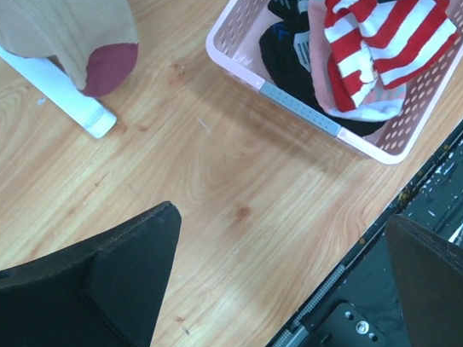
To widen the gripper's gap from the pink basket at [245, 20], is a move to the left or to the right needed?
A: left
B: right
B

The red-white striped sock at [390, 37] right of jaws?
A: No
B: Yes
B

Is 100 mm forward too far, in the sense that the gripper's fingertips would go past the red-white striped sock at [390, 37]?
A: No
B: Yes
A

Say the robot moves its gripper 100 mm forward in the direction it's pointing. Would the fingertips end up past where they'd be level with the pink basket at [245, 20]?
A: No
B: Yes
A

